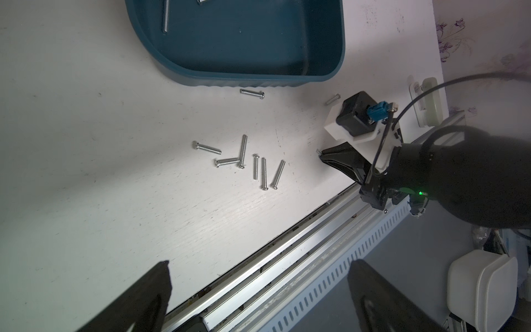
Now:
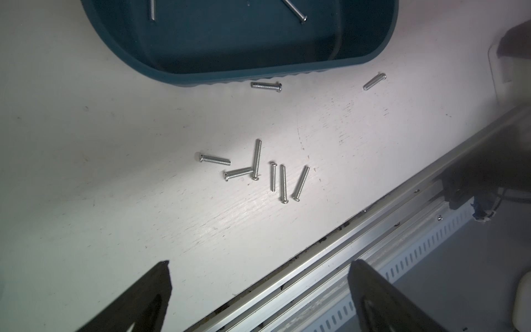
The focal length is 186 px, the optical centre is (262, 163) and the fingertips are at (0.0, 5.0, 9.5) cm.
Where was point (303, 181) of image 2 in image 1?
[280, 173]
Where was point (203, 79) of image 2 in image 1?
[206, 76]
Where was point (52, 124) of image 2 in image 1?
[64, 105]
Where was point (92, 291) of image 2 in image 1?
[83, 267]
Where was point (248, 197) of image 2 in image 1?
[235, 183]
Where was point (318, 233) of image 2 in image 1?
[292, 220]
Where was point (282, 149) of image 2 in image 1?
[263, 145]
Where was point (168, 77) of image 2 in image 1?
[179, 69]
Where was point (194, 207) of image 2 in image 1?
[187, 189]
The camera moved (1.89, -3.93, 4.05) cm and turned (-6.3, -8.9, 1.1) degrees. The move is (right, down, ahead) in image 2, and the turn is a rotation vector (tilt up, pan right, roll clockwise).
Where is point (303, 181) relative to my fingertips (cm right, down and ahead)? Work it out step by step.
Match in image 1: (280, 173)
Lens distortion: small
Without the rotation = (280, 173) rotated by (6.3, 8.9, -1.1) degrees = (310, 152)
Parallax in y = 152 - 181 = -29 px
Pixels from centre = 152 - 163 = -11 px
Depth = (focal length × move down - pixels from centre × move ahead) / parallax = (186 × (-3.93) - (-11) × 4.05) / (-29) = (-730.98 - (-44.55)) / (-29) = -686.43 / (-29) = 23.7 cm
Right of the camera ≈ 5.2 cm
Down from the camera ≈ 2.1 cm
From the fingertips = (right, down, depth) - fingertips = (5.2, 2.1, 23.7) - (0.0, 5.0, 9.5) = (5.2, -2.9, 14.2) cm
Would the fingertips close on that exact spot? no
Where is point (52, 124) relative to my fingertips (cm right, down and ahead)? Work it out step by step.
Match in image 1: (64, 105)
Lens distortion: small
Without the rotation = (64, 105) rotated by (6.3, 8.9, -1.1) degrees = (111, 95)
Parallax in x = 111 - 52 = 59 px
Pixels from centre = 111 - 262 = -151 px
Depth = (focal length × move right - pixels from centre × move ahead) / parallax = (186 × 1.89 - (-151) × 4.05) / 59 = (351.54 - (-611.55)) / 59 = 963.09 / 59 = 16.3 cm
Right of the camera ≈ -18.5 cm
Down from the camera ≈ -3.2 cm
From the fingertips = (right, down, depth) - fingertips = (-18.5, -3.2, 16.3) - (0.0, 5.0, 9.5) = (-18.5, -8.2, 6.8) cm
Would the fingertips close on that exact spot? no
